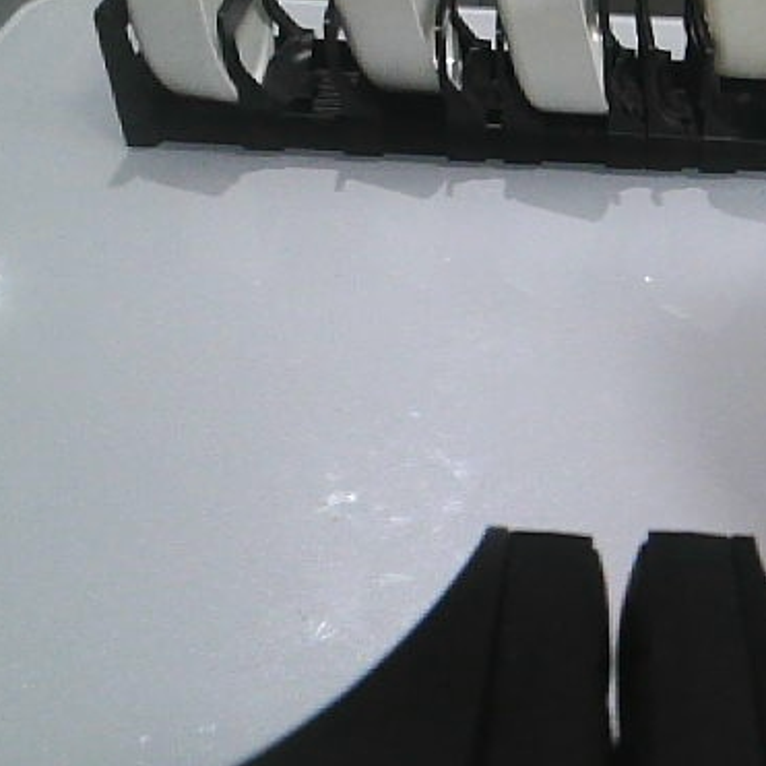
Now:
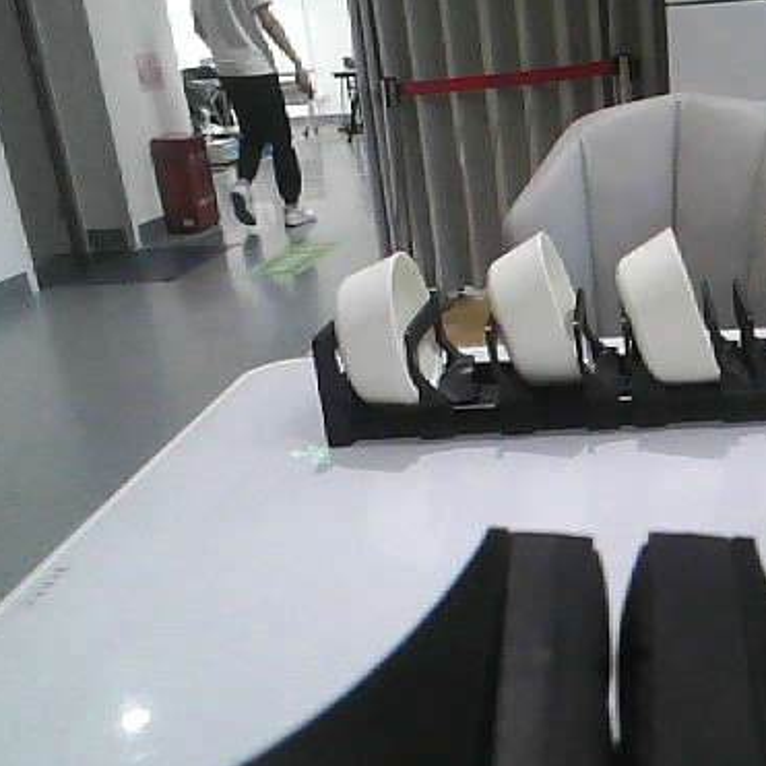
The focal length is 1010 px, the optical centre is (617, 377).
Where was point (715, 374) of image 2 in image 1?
[601, 108]
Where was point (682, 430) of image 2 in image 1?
[557, 170]
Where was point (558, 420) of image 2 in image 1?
[412, 142]
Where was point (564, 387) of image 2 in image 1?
[420, 98]
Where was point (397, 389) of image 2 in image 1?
[210, 82]
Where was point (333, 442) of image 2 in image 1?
[132, 142]
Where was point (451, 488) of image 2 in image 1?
[278, 229]
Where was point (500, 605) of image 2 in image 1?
on the gripper
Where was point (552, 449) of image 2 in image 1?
[403, 181]
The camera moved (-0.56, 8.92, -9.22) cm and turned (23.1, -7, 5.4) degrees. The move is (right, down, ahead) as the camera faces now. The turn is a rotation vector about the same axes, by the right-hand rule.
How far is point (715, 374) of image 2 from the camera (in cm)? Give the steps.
Same point in image 1: (601, 108)
Lens distortion: small
Corrected for the turn = (601, 108) rotated by (-23.1, 7, -5.4) degrees = (720, 519)
Parallax in y = 519 - 374 = 145 px
Pixels from centre = 519 - 377 = 142 px
Depth = (focal length * move down - pixels from centre * move ahead) / parallax = (1010 * 8.92 - 142 * (-9.22)) / 145 = (9009.2 - (-1309.24)) / 145 = 10318.44 / 145 = 71.2 cm
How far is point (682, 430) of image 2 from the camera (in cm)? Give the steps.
Same point in image 1: (557, 170)
Lens distortion: small
Corrected for the turn = (557, 170) rotated by (-23.1, 7, -5.4) degrees = (682, 583)
Parallax in y = 583 - 430 = 153 px
Pixels from centre = 583 - 377 = 206 px
Depth = (focal length * move down - pixels from centre * move ahead) / parallax = (1010 * 8.92 - 206 * (-9.22)) / 153 = (9009.2 - (-1899.32)) / 153 = 10908.52 / 153 = 71.3 cm
